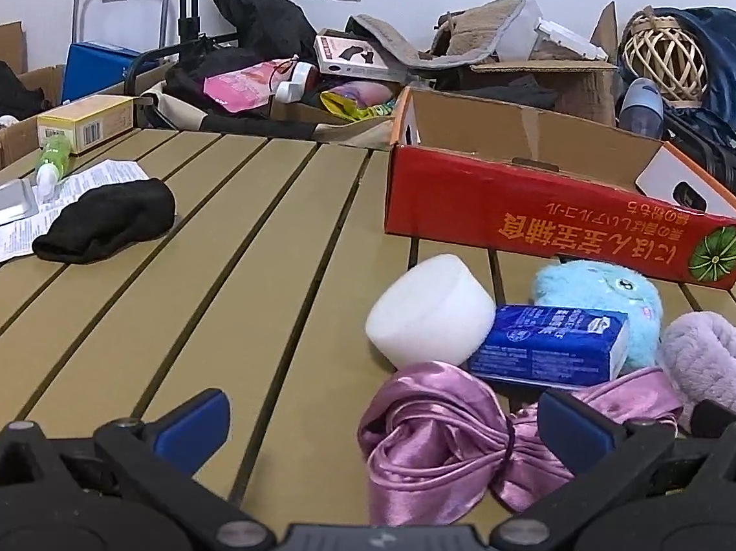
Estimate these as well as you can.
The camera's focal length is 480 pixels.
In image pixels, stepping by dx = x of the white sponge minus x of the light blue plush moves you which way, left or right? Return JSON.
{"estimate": "left"}
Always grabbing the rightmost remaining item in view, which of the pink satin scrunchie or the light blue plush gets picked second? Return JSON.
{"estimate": "the pink satin scrunchie"}
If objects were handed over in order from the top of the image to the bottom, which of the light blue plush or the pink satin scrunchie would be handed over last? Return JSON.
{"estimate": "the pink satin scrunchie"}
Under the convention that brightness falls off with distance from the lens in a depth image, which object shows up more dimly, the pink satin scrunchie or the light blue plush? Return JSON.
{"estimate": "the light blue plush"}
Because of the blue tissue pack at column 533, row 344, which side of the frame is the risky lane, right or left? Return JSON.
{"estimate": "right"}
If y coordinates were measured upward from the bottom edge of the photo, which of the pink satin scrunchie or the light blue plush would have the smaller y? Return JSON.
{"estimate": "the pink satin scrunchie"}
